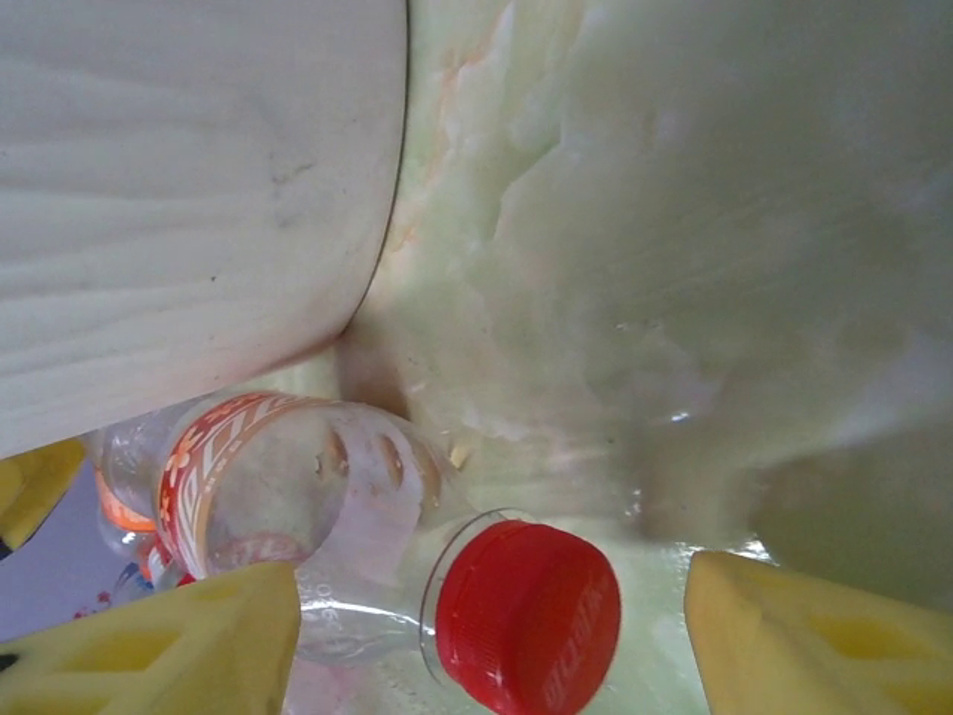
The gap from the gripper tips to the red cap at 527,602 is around 1.1 centimeters.
